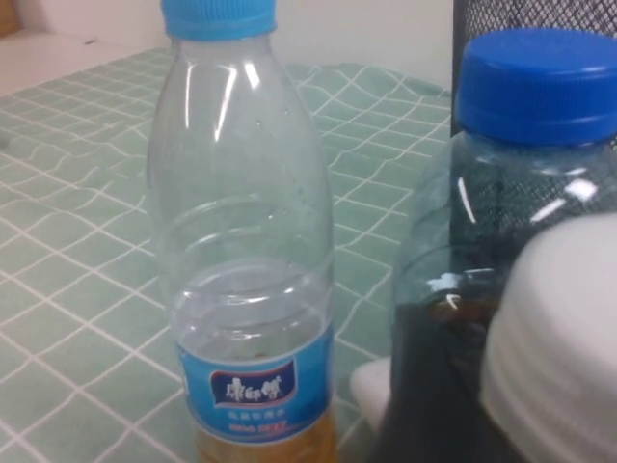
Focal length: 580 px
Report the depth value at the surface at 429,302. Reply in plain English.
Its depth is about 17.7 cm.
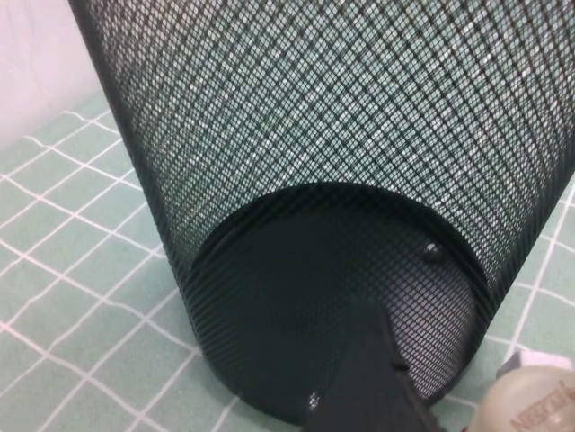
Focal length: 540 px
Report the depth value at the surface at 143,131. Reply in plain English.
Its depth is about 18.9 cm.
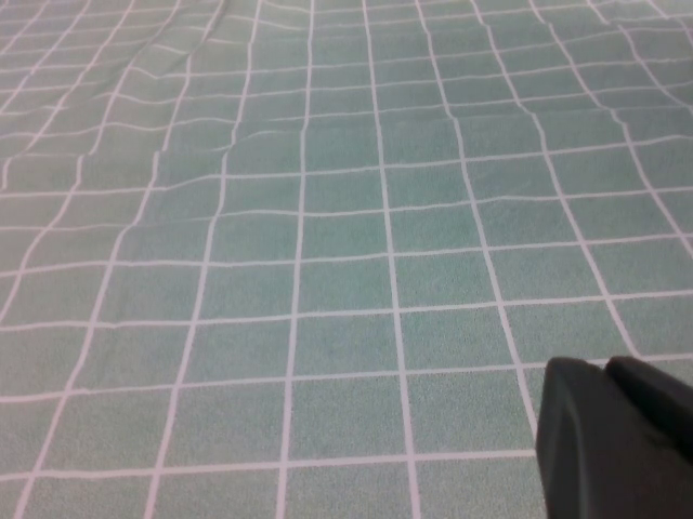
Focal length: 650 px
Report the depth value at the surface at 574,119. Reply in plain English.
Its depth is about 41.3 cm.
